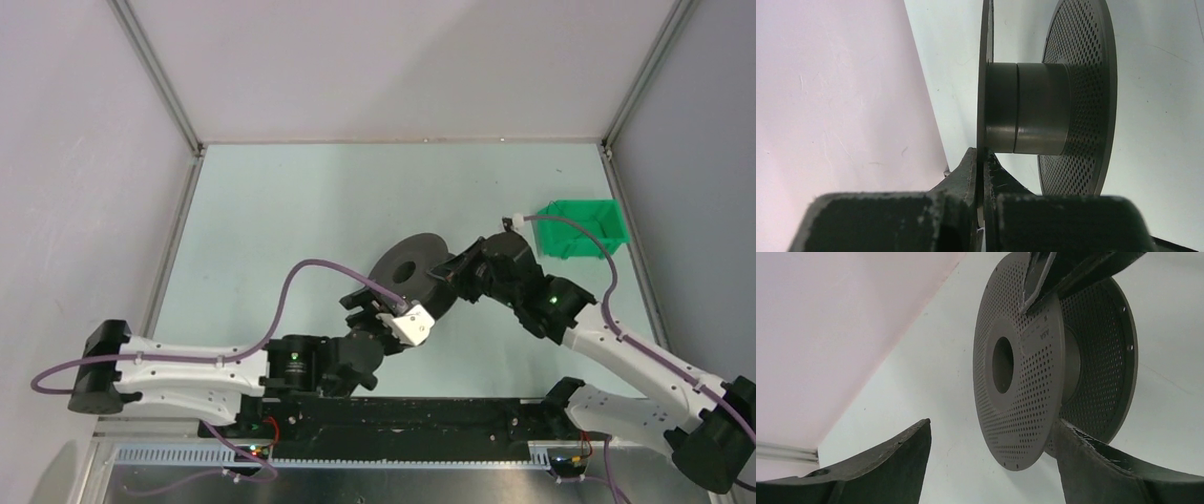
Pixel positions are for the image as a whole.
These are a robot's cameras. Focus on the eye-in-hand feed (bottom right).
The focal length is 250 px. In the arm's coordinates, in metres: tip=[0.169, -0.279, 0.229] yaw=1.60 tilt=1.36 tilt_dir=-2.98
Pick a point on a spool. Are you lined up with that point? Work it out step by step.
Spool: pixel (1026, 387)
Where the gripper would land if lowered vertically: (1030, 445)
Error right in the image ≈ 0.006 m
Error up in the image ≈ 0.042 m
Image right, in the arm's axes = (cos(yaw), sin(yaw)) = (cos(1.60), sin(1.60)) = (-0.029, 1.000)
Image up, in the arm's axes = (-sin(yaw), cos(yaw)) = (-1.000, -0.029)
Move = error right * image right + error up * image up = 0.006 * (-0.029, 1.000) + 0.042 * (-1.000, -0.029) = (-0.042, 0.005) m
Goal = tip + move = (0.169, -0.279) + (-0.042, 0.005) = (0.127, -0.274) m
Length of the move = sqrt((-0.042)^2 + 0.005^2) = 0.042 m
Lined up (within 0.02 m)? 0.042 >= 0.02, so no
